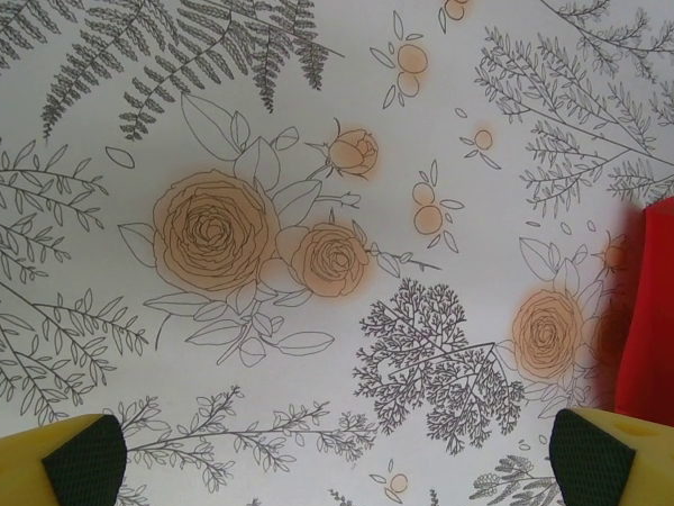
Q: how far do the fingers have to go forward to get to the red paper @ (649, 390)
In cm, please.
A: It's 9.0 centimetres.
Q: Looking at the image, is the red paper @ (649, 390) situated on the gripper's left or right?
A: Right!
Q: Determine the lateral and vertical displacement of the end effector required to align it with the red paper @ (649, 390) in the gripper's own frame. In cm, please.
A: The gripper should go 14.9 centimetres to the right and 6.8 centimetres down.
